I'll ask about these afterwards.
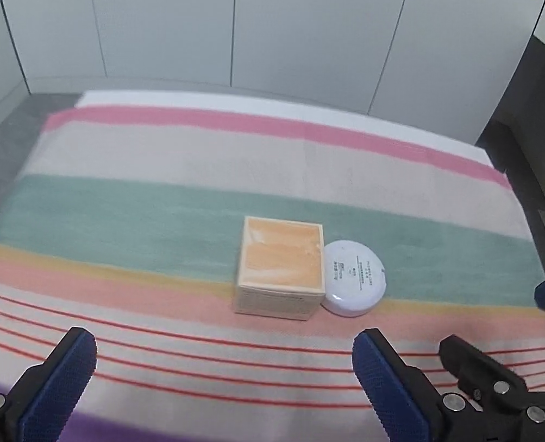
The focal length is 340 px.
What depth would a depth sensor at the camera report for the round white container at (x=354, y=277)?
0.228 m
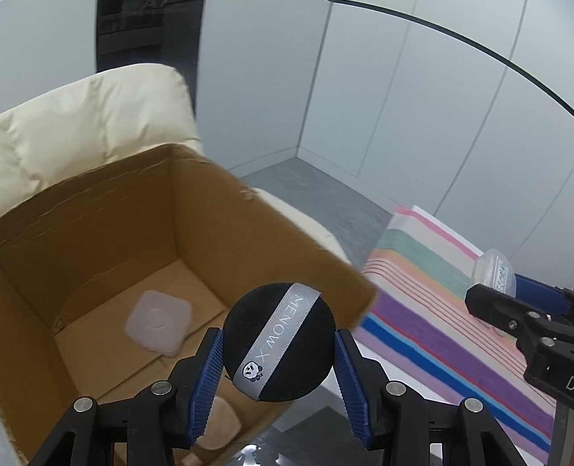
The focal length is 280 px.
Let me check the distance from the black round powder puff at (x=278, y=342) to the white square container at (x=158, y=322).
0.286 m
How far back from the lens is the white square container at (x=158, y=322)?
0.327 m
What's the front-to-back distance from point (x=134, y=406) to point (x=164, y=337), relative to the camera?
0.260 m
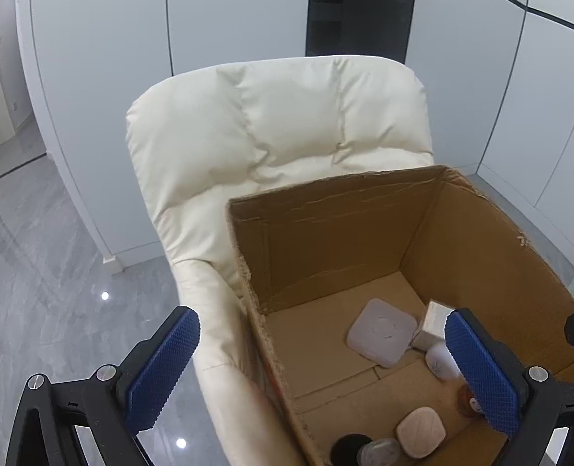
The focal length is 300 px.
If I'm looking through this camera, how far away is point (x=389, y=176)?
0.313 m
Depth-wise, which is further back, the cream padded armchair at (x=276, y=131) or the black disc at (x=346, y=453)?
the cream padded armchair
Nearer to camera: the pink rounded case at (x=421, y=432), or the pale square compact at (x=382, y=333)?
the pink rounded case
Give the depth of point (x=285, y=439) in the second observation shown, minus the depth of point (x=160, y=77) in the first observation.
-0.456 m
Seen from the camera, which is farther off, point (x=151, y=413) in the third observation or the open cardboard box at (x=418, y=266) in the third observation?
the open cardboard box at (x=418, y=266) in the third observation
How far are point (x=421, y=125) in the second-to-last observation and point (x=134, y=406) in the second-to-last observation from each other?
1.391 m
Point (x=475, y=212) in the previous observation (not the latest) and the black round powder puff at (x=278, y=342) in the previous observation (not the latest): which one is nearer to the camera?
the black round powder puff at (x=278, y=342) in the previous observation (not the latest)
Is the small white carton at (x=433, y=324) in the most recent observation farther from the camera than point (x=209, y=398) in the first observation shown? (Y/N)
Y
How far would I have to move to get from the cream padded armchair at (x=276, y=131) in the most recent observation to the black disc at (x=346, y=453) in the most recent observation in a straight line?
0.451 m
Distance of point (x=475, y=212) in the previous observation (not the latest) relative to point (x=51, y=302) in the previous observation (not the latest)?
1.516 m
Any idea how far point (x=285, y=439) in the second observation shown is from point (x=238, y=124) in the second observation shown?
1.241 m
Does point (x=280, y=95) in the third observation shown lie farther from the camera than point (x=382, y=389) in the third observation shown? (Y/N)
Y
